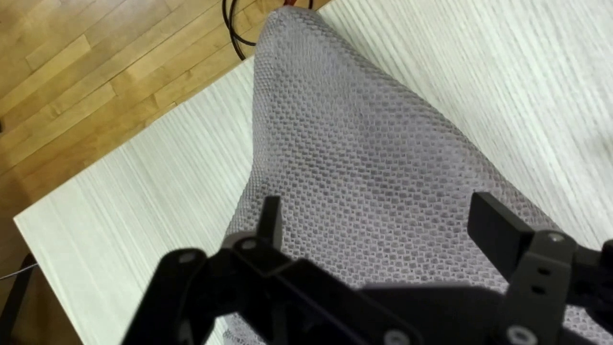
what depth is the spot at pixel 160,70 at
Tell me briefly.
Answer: I'd estimate 1.110 metres.
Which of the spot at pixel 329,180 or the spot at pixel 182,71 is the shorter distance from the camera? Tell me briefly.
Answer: The spot at pixel 329,180, by the look of it.
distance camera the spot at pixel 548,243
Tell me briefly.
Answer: I'd say 0.116 metres.
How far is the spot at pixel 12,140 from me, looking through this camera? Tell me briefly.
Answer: I'd say 1.311 metres.
